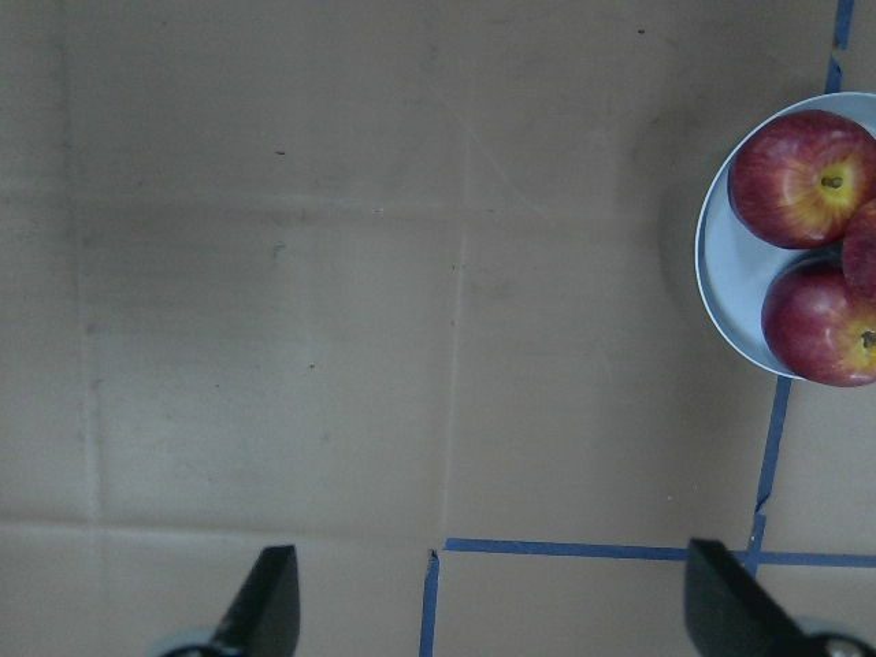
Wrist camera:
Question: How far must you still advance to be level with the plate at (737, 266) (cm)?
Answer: Around 27.0 cm.

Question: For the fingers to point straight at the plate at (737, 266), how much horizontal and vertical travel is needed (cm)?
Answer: Right 18.3 cm; up 7.0 cm.

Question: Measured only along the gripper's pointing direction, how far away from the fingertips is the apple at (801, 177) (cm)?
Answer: Around 19.9 cm.

